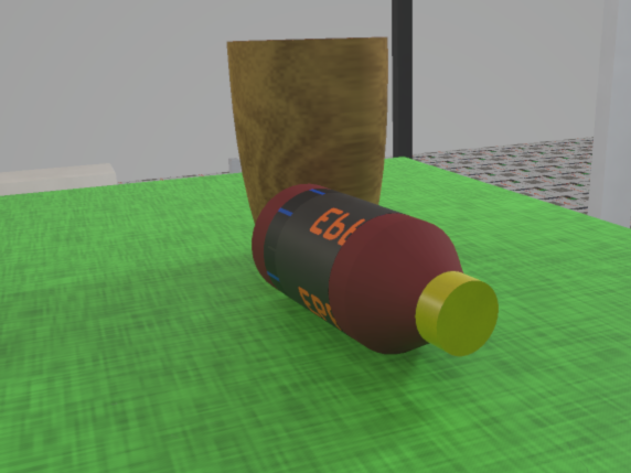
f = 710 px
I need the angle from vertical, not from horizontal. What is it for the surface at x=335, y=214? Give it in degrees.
About 66°
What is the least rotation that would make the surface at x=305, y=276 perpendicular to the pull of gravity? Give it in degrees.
About 87°
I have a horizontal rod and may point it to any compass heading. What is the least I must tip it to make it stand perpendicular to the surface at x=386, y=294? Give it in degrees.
About 14°
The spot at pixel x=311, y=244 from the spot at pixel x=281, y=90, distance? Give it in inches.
About 4.1 inches
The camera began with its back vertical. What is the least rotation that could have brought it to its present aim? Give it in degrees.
About 16°
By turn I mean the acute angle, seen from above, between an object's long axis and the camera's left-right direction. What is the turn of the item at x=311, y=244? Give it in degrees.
About 62°
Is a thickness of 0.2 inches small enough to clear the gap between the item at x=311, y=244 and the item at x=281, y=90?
Yes
